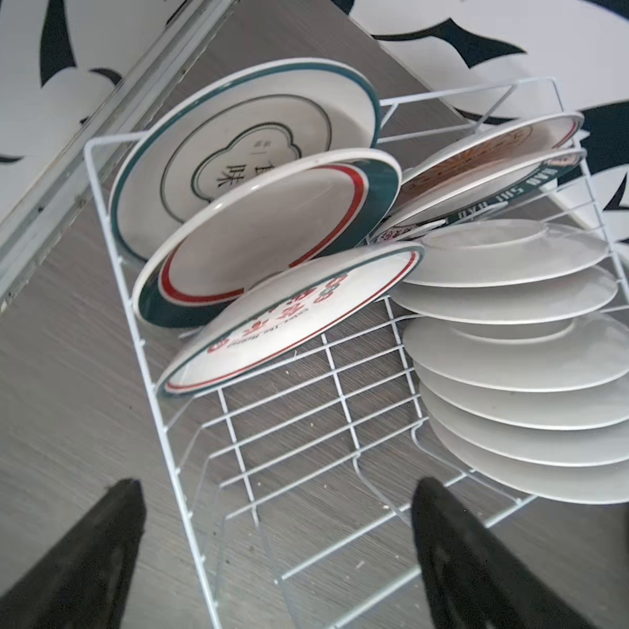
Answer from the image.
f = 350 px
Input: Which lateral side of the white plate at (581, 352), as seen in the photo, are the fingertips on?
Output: left
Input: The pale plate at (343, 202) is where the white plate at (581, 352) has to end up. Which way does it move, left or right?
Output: left
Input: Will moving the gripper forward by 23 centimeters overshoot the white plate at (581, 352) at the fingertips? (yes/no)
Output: yes
